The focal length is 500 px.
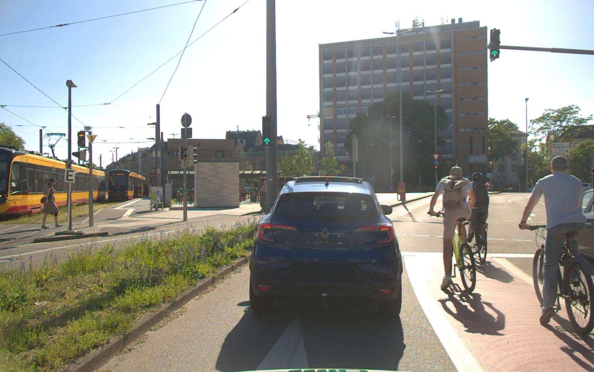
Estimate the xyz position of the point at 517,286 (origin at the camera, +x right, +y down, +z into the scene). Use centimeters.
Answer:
(329, 151, 763)

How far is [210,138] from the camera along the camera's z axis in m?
69.4

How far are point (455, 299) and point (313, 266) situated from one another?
7.99 feet

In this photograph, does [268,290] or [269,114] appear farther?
[269,114]

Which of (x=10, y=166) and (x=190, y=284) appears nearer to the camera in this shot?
(x=190, y=284)

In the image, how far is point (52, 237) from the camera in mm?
14850

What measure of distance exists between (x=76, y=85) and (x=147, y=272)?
11225 mm

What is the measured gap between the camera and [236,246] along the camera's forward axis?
31.7ft

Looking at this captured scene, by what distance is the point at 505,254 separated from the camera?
11.0 metres

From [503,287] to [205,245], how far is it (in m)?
5.08

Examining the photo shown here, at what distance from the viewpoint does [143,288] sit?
6166mm

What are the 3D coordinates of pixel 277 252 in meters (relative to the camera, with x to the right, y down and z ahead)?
(-0.27, 0.72, 5.44)

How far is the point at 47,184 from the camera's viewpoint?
63.9 ft

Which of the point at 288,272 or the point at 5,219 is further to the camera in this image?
the point at 5,219

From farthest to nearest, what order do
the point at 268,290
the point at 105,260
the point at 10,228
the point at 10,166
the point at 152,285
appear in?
the point at 10,166 → the point at 10,228 → the point at 105,260 → the point at 152,285 → the point at 268,290

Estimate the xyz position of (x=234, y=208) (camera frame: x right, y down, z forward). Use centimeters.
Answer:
(-422, 153, 3119)

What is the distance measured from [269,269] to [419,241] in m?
8.72

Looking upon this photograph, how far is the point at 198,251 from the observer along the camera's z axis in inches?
371

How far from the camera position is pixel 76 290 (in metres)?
6.31

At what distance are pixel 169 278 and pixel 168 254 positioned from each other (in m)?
0.95

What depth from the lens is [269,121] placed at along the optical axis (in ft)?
46.3

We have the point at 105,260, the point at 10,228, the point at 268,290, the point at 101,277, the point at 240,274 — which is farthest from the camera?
the point at 10,228

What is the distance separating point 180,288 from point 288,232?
75.6 inches
